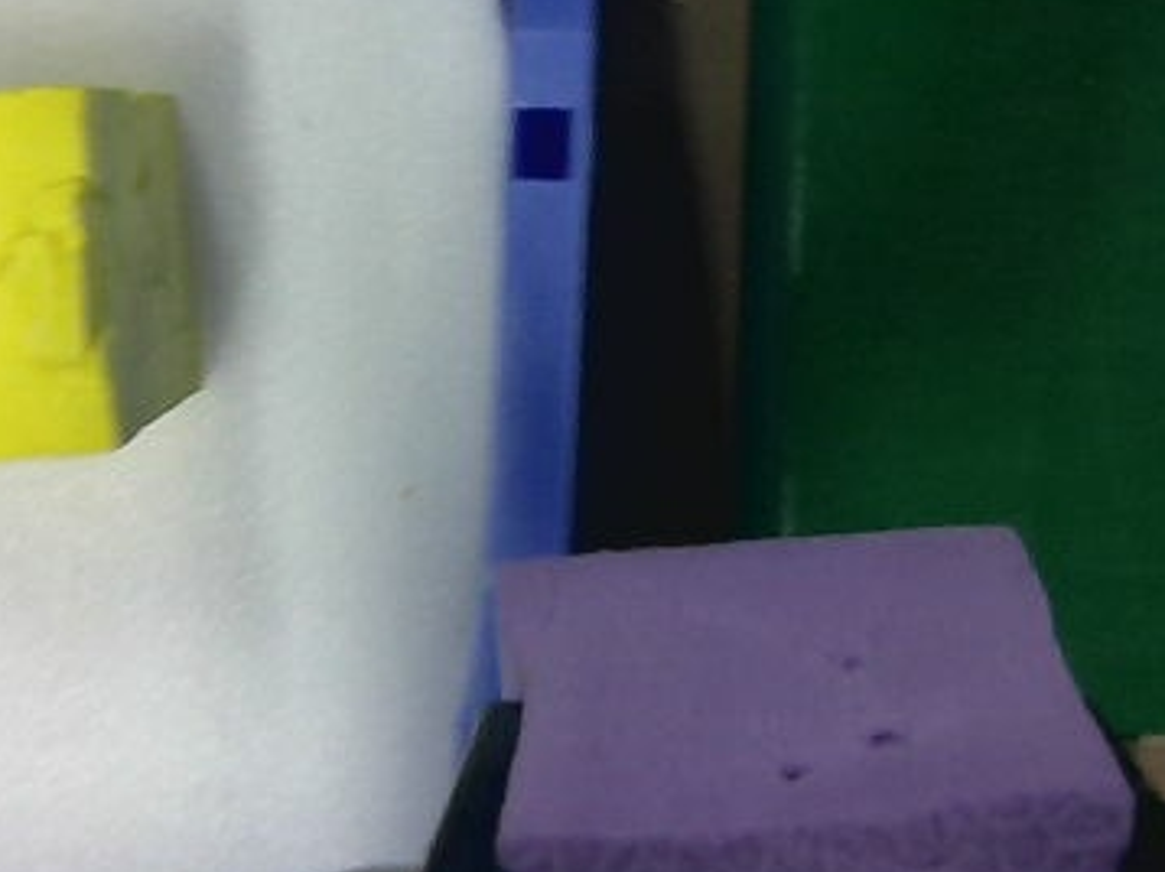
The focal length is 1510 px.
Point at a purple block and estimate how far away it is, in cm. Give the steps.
Location: (821, 792)
Opposite edges: (511, 780), (1116, 773)
Size in the image = sqrt((1116 - 511)**2 + (780 - 773)**2) = 605 px
Actual size ~ 5.3 cm
Depth = focal length * actual size / size in the image = 1510 * 5.3 / 605 = 13.2 cm
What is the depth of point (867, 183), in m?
0.280
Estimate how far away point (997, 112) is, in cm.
28.1
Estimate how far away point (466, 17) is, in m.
0.308
